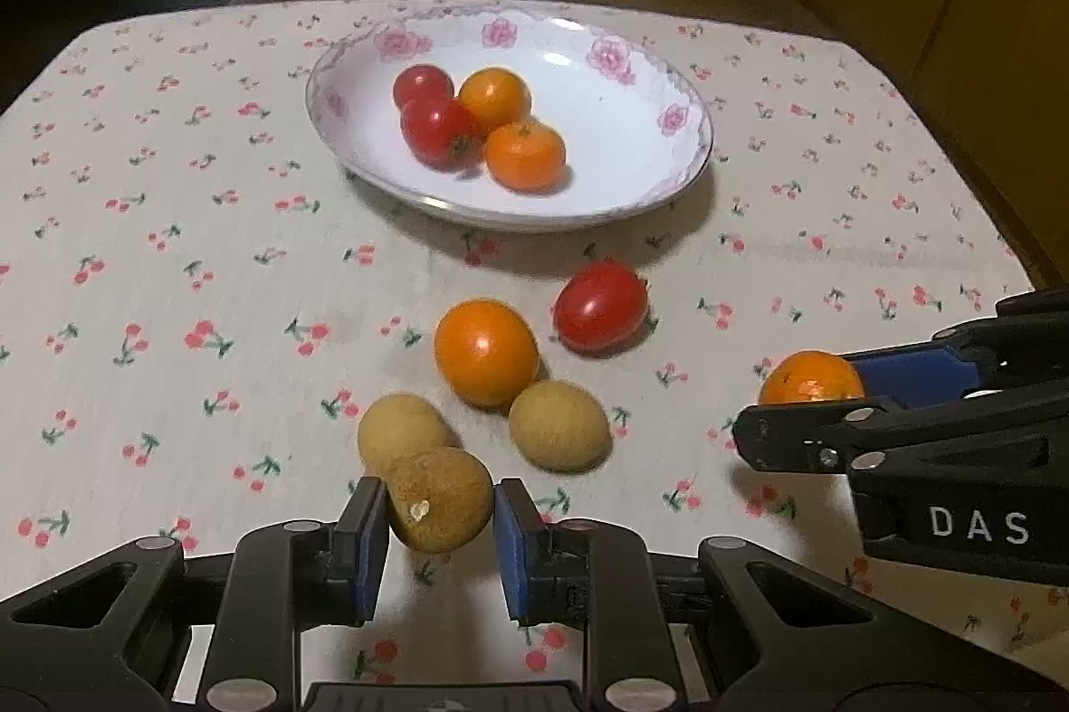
### Is the orange cherry tomato at pixel (525, 156) skinnier than 20 millimetres?
no

### Which way, left or right, should the flowered plate at pixel (630, 119) be dragged across the image to reach the cherry-print cloth at pixel (142, 319)?
left

### Ignoring left and right, is the orange cherry tomato at pixel (525, 156) up or down from the cherry-print cloth at pixel (142, 319) in the picture?
up

### From the viewpoint of the camera, is the orange cherry tomato at pixel (525, 156) to the right or left of the cherry-print cloth at pixel (142, 319)?
right

### Using the flowered plate at pixel (630, 119) as the origin, is the cherry-print cloth at pixel (142, 319) up or down along the image's vertical axis?
down

